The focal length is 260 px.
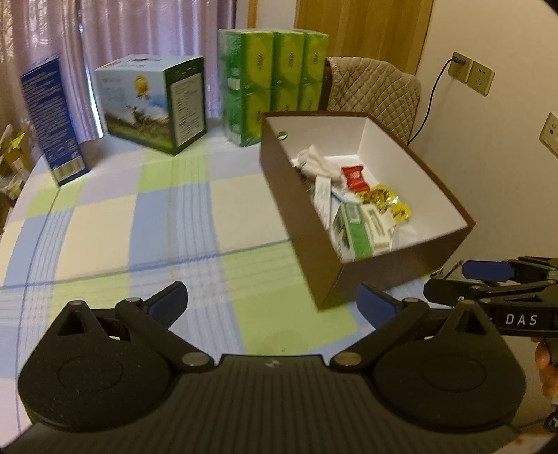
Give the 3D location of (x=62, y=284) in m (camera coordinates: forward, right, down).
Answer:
(0.308, -0.335, 0.101)

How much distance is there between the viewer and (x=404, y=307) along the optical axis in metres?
0.09

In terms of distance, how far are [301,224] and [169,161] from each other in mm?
352

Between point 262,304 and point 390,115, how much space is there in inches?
30.64

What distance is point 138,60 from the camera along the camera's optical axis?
18.33 inches

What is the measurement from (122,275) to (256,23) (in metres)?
0.95

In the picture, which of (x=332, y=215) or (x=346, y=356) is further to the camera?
(x=332, y=215)

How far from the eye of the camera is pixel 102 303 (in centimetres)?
30.3

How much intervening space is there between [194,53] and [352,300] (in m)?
1.44

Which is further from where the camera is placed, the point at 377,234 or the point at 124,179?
the point at 124,179

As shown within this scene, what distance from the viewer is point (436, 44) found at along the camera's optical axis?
61.2 cm

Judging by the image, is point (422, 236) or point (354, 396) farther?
point (422, 236)

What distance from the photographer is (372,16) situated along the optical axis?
560mm

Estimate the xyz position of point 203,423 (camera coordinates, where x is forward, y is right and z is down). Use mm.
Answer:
(39, -14, 40)

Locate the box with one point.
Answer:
(366, 223)

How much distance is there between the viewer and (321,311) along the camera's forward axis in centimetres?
33.2

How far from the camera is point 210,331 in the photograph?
302 mm

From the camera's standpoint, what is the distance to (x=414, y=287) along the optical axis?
1.186ft
